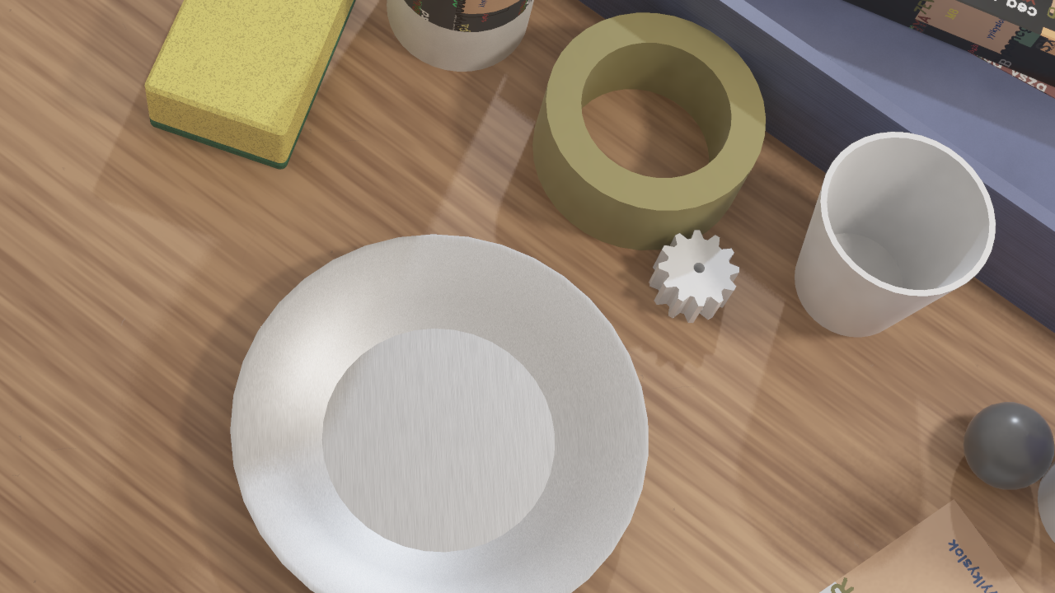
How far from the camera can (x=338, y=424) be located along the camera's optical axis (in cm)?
79.4

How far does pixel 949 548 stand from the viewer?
81.6 centimetres

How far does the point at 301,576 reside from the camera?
746mm

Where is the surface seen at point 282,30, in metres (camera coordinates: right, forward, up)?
(-0.121, 0.828, 0.131)

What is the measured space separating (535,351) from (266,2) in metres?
0.219

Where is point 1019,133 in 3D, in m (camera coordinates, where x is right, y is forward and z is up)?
(0.266, 0.908, 0.088)

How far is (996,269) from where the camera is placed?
85.7cm

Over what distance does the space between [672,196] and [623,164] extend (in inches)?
2.53

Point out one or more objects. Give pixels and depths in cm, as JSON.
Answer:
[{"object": "gear", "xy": [694, 276], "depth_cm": 82.7}, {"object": "plate", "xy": [439, 424], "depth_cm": 80.1}]

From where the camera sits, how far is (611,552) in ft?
2.523

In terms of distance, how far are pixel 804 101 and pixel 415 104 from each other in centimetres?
19.9

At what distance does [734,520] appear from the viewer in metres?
0.807

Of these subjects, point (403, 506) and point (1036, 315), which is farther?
point (1036, 315)

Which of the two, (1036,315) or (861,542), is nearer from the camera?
(861,542)

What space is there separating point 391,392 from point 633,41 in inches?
8.46

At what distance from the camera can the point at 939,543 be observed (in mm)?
816

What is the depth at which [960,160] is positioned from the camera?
2.618 ft
